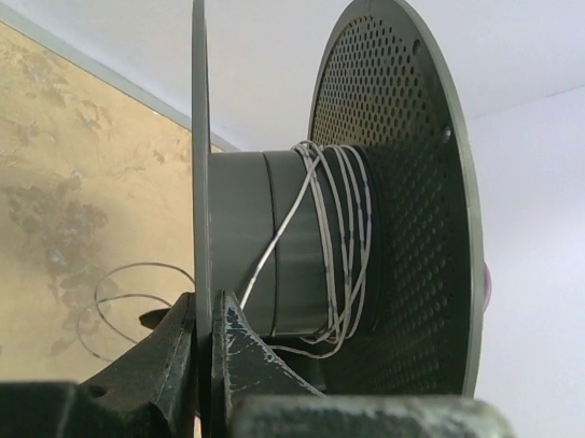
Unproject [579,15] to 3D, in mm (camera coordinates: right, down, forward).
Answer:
(380, -273, 669)

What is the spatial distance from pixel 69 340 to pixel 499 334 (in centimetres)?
68.8

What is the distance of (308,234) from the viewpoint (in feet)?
0.535

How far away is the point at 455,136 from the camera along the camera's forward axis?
124 millimetres

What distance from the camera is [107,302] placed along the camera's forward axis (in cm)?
49.9

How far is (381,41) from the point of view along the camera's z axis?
163mm

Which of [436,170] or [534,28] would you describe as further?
[534,28]

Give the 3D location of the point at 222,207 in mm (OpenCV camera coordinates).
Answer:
(-24, -4, 157)

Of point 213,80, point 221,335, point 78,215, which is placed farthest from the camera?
point 213,80

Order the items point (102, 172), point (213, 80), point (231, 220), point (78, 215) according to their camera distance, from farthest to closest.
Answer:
point (213, 80)
point (102, 172)
point (78, 215)
point (231, 220)

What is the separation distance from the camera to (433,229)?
132mm

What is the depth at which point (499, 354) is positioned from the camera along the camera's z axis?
32.15 inches

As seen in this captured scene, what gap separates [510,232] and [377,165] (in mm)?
765

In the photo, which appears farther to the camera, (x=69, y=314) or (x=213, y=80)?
(x=213, y=80)

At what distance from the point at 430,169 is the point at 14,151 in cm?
43.4

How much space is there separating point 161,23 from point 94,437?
592 mm

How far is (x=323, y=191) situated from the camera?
169 mm

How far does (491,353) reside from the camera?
32.36 inches

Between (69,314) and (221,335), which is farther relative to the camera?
(69,314)

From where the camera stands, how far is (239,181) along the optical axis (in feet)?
0.538

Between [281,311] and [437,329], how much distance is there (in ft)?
0.178

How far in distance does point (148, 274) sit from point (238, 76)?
319 millimetres

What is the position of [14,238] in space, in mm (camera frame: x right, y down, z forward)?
(-265, 18, 410)
